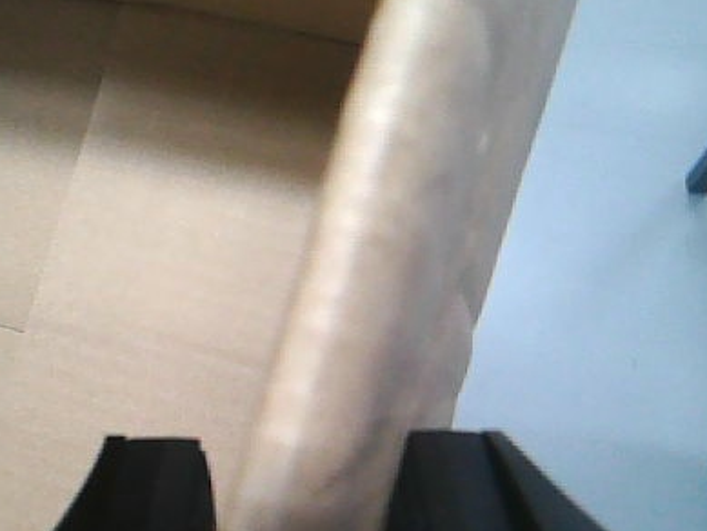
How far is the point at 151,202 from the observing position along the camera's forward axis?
0.325 meters

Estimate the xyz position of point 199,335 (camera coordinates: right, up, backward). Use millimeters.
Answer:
(-55, -25, -319)

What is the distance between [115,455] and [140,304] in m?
0.219

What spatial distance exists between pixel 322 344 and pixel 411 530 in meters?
0.023

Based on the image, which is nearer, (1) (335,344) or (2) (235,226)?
(1) (335,344)

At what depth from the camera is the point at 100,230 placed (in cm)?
32.7

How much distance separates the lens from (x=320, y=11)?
0.293m

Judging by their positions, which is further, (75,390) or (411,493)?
(75,390)

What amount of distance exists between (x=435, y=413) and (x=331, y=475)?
5.5cm

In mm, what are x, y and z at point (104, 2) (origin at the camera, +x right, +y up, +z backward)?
(-83, 88, -294)

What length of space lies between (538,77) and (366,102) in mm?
97

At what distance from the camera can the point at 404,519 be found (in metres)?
0.106

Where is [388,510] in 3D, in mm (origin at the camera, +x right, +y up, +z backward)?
(4, -30, -111)

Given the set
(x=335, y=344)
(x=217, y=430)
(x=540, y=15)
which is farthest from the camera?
(x=217, y=430)

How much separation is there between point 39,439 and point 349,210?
25.5 cm

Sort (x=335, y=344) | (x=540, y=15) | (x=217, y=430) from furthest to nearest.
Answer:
(x=217, y=430) > (x=540, y=15) > (x=335, y=344)

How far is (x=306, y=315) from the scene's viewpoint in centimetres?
10.1

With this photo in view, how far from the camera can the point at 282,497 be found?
96 millimetres

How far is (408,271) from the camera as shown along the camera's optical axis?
10.6 centimetres

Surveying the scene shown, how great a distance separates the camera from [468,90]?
115 millimetres

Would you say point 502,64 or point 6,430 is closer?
point 502,64

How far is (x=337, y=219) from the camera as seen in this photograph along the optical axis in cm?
10.3

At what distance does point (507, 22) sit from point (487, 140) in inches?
0.66
